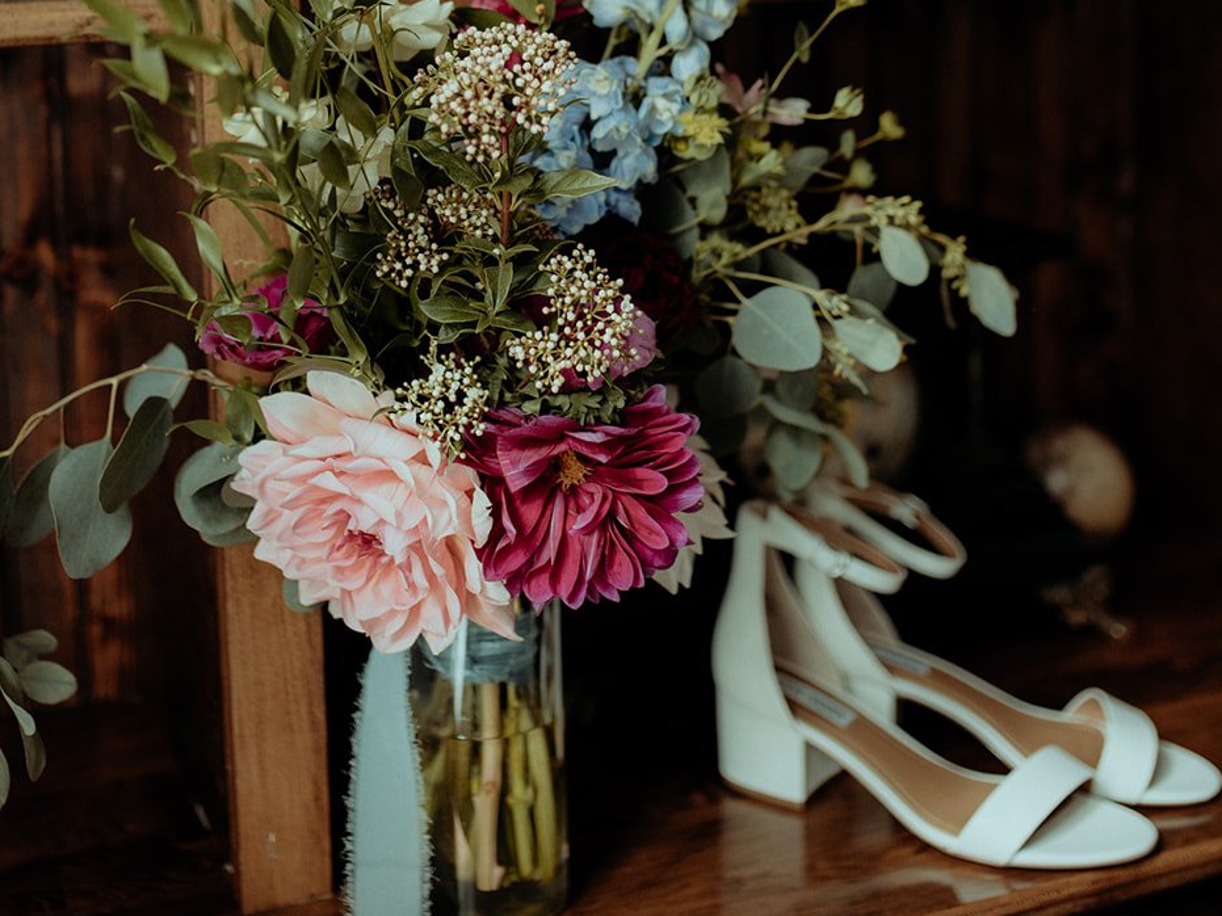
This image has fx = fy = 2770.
The real-world distance between the glass vase @ [494, 773] and the white high heel sandal @ [836, 735] is approximately 0.2 meters.
Between point [399, 264] and the white high heel sandal @ [836, 735], the nearer to the camera turns out to be point [399, 264].
The distance from the camera to the pale blue ribbon @ [386, 833] is 1.3 meters.
Between point [271, 714] and point [381, 453], the greater distance from the camera belongs to point [271, 714].
The Euclidean distance from the pale blue ribbon @ [386, 833] to point [399, 264] measures 0.3 meters.
The distance from the camera to the glass vase @ [494, 773] is 1.3 meters.
The z-distance from the camera to point [448, 407] is 1.2 meters.
